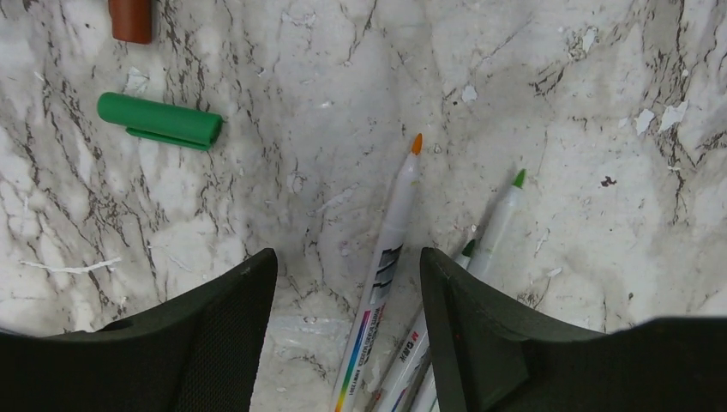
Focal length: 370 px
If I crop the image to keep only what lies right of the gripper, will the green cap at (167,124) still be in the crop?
no
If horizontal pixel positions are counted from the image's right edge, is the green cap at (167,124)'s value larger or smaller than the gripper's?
larger
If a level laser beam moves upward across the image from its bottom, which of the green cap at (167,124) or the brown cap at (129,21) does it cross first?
the green cap
